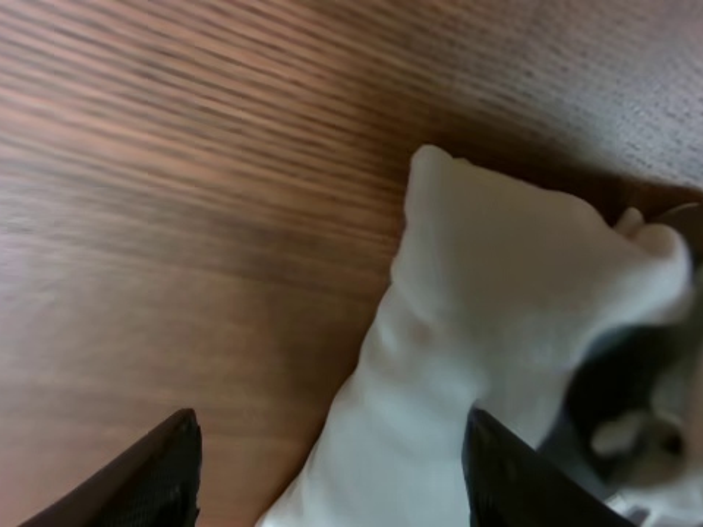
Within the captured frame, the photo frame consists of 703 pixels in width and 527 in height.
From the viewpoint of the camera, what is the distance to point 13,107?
98mm

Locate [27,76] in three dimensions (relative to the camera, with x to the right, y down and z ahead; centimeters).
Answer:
(-6.7, -3.9, 9.5)

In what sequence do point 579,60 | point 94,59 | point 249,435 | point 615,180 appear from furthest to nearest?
point 249,435 > point 615,180 > point 579,60 > point 94,59

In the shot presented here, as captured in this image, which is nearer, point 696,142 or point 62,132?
point 62,132

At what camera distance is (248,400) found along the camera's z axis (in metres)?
0.157

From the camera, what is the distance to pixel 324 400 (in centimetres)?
16.4

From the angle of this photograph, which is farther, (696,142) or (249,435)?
(249,435)

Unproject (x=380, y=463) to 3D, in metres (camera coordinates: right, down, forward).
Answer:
(0.008, 0.055, 0.131)

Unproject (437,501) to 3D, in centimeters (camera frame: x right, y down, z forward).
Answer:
(2.3, 6.4, 12.7)

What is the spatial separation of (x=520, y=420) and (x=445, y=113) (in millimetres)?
77

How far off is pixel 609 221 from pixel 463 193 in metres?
0.066

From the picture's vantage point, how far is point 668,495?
0.117 metres

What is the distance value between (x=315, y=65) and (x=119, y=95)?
43 mm

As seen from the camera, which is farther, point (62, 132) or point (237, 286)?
point (237, 286)

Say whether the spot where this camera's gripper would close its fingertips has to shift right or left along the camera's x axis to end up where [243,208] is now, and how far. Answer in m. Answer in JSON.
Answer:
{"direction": "left", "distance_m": 0.024}

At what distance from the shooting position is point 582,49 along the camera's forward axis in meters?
0.116

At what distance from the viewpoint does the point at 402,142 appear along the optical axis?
120mm

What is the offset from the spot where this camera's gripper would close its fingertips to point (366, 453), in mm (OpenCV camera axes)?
(8, 19, 38)

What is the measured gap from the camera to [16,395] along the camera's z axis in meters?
0.138

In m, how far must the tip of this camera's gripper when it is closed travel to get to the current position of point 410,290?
0.038

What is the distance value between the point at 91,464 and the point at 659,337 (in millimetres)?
178

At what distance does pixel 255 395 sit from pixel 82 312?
0.060 meters

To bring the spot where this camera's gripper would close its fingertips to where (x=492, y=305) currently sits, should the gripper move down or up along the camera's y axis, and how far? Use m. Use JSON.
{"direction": "up", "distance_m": 0.025}

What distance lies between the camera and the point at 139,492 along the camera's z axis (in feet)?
0.217

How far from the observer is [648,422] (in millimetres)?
120

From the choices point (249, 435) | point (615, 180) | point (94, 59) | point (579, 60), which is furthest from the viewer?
point (249, 435)

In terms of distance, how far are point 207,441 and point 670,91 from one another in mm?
176
